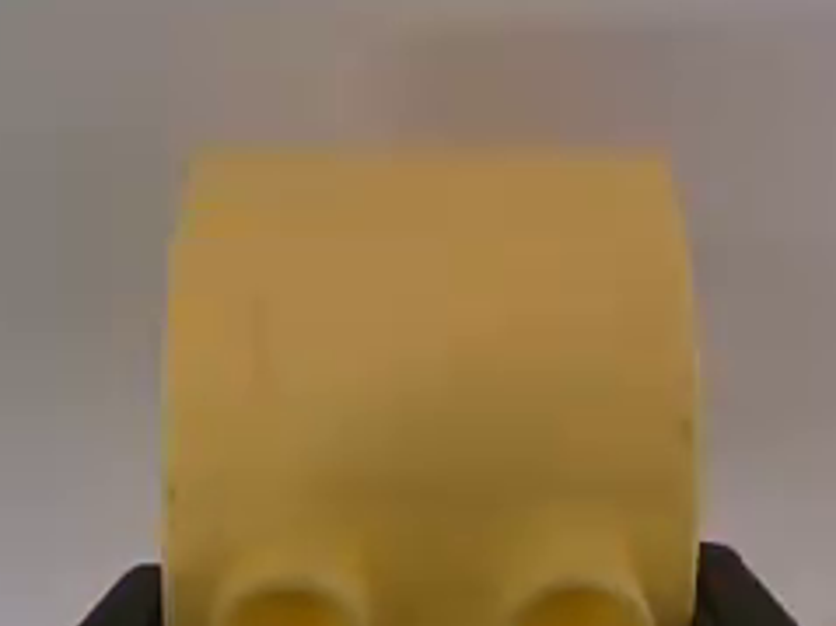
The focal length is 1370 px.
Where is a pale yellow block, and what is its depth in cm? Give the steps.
Pixel: (428, 351)
Edges: (166, 554), (694, 554)
Size in the image = 694 - 166 = 528 px
Real size ≈ 3.1 cm
Distance from the camera = focal length * real size / size in the image = 1370 * 3.1 / 528 = 8.0 cm
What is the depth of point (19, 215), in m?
0.113
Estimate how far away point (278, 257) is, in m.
0.084
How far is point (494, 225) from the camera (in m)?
0.086
